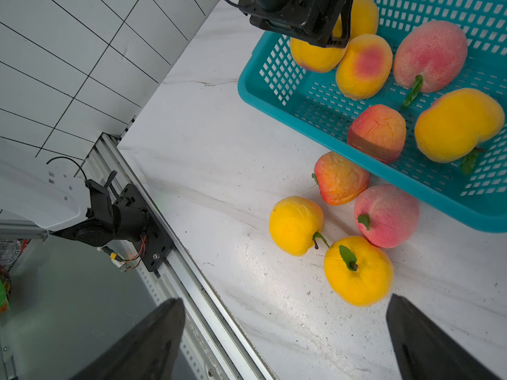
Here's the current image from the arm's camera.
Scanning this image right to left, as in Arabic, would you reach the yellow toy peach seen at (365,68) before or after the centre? before
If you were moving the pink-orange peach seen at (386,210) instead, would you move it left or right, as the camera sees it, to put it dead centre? left
